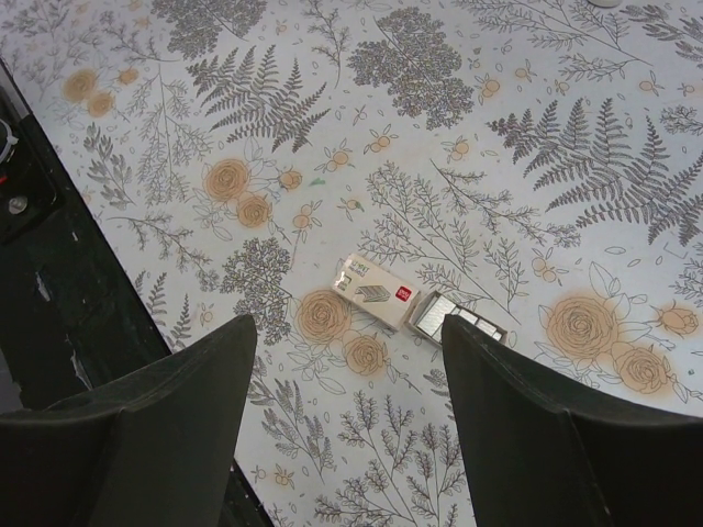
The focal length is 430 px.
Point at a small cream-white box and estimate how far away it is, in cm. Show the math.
Location: (377, 291)
Edge pixels: (340, 268), (410, 311)
Size in the image = √((410 − 340)² + (311 − 268)²) = 82 px
Actual size ≈ 5.6 cm
Depth = focal length × actual size ÷ size in the image = 430 × 5.6 ÷ 82 = 29.4 cm
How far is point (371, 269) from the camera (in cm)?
29.4
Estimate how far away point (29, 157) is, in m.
0.411
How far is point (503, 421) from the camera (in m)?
0.089
